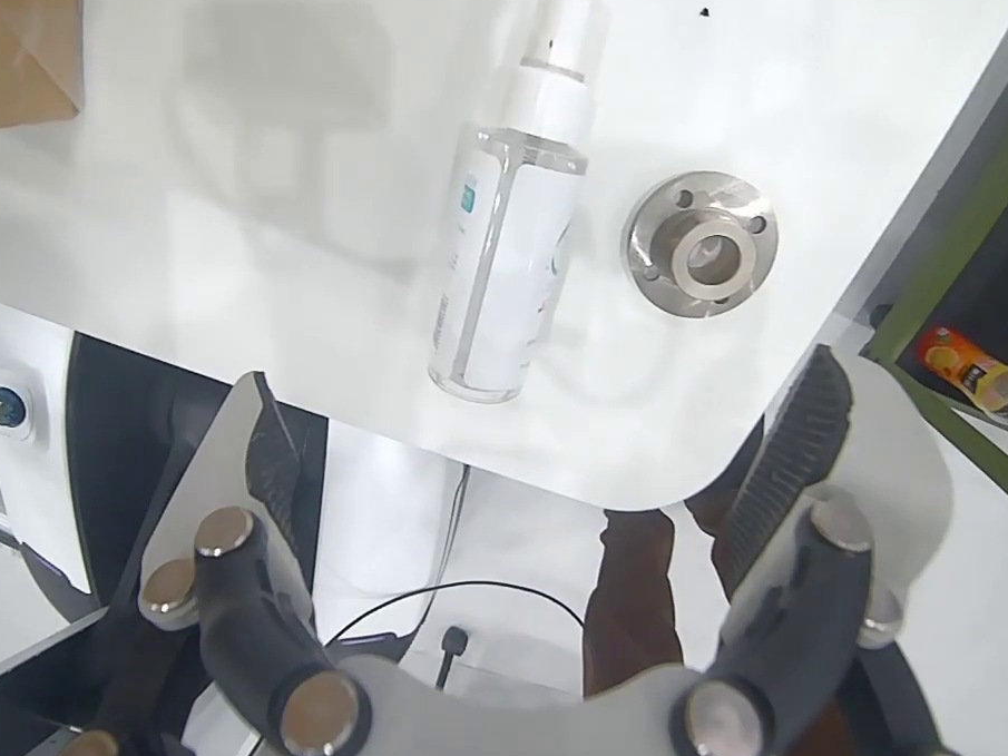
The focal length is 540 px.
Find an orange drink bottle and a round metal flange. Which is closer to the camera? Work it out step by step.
Orange drink bottle: at (986, 378), depth ≈ 64.8 cm
Round metal flange: at (697, 243), depth ≈ 19.2 cm
Depths: 19.2 < 64.8
Answer: round metal flange
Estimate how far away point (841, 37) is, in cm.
17.4
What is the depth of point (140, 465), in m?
0.688
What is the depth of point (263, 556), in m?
0.082
